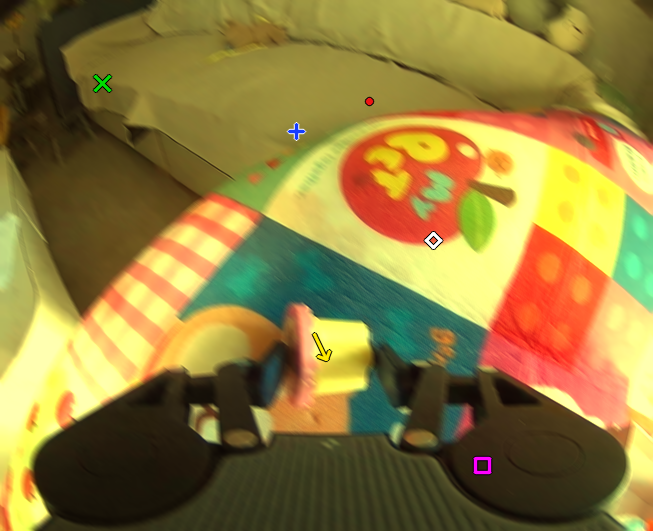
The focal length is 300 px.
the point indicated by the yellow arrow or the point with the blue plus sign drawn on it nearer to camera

the point indicated by the yellow arrow

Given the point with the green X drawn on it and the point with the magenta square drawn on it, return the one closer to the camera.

the point with the magenta square drawn on it

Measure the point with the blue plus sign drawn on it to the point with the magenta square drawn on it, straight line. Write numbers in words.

fifty-five centimetres

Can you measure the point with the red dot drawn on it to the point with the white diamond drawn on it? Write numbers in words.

fifty centimetres

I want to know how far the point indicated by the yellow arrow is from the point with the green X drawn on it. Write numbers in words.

one hundred forty-seven centimetres

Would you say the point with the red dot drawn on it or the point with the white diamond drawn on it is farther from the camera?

the point with the red dot drawn on it

